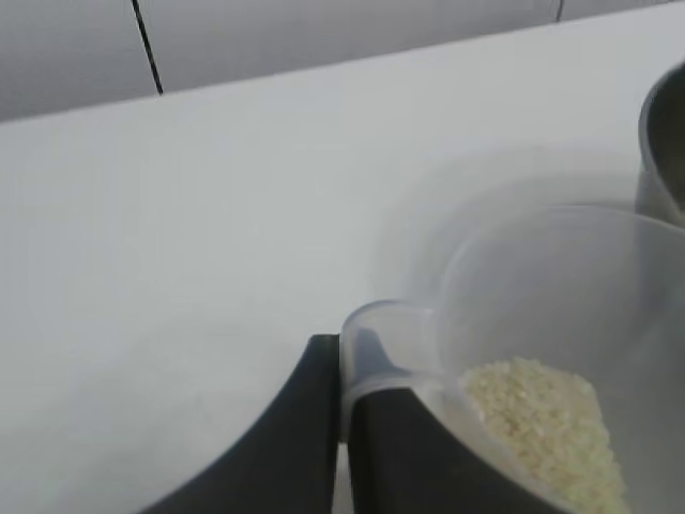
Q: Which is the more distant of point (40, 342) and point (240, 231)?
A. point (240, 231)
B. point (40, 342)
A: A.
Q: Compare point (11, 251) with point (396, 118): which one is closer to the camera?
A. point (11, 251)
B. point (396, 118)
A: A.
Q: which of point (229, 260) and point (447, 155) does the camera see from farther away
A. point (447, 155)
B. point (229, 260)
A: A.
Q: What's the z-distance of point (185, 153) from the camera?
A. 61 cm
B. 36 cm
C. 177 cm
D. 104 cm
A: B.
